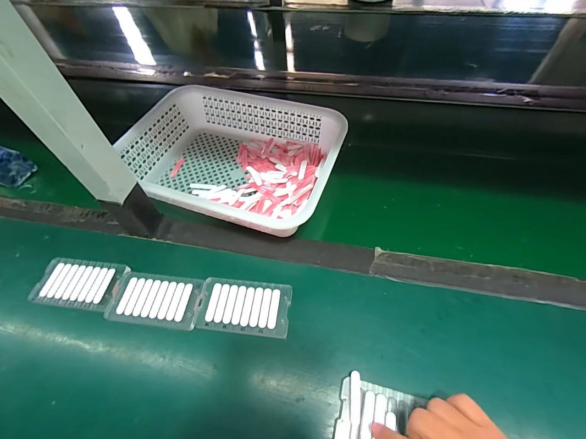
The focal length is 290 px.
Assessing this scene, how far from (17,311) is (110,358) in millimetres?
166

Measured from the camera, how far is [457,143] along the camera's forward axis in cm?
106.3

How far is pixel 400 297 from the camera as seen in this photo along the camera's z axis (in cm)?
38.9

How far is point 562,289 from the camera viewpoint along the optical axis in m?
0.384

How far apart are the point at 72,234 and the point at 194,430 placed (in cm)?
36.6

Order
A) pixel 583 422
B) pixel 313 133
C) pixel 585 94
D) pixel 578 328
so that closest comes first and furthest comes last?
pixel 583 422 → pixel 578 328 → pixel 313 133 → pixel 585 94

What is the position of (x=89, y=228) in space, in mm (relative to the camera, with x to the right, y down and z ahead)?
(-342, 15, 479)

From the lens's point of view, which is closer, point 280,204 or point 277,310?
point 277,310

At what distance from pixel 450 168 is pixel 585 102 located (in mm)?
486

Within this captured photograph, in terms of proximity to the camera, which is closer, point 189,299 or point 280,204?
point 189,299

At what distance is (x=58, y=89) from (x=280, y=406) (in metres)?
0.407

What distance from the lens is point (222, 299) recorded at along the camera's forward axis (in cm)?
38.8

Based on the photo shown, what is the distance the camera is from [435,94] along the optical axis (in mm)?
650

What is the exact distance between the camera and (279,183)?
1.632ft

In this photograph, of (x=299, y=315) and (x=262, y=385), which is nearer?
(x=262, y=385)

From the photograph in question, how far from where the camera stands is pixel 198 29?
2.034m

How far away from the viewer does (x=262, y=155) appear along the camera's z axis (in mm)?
552

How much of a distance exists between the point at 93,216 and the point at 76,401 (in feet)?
0.934

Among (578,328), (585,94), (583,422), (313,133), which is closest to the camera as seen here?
(583,422)

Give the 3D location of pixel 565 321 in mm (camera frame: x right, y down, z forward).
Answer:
(348, 130, 365)

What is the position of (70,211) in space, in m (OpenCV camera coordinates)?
(-0.389, -0.014, 0.499)

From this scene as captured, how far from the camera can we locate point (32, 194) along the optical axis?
592 mm

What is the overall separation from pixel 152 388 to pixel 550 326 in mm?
505
